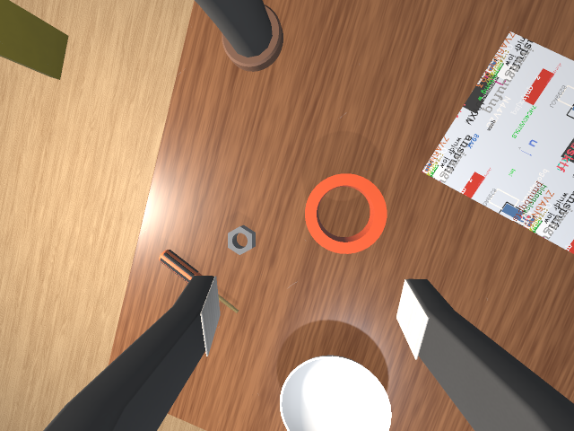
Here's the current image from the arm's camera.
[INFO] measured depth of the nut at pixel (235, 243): 0.454 metres.
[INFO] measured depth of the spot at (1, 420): 1.532 metres.
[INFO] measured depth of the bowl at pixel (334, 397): 0.452 metres.
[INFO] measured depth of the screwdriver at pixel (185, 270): 0.458 metres.
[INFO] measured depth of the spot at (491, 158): 0.396 metres.
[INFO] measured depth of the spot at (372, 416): 0.427 metres.
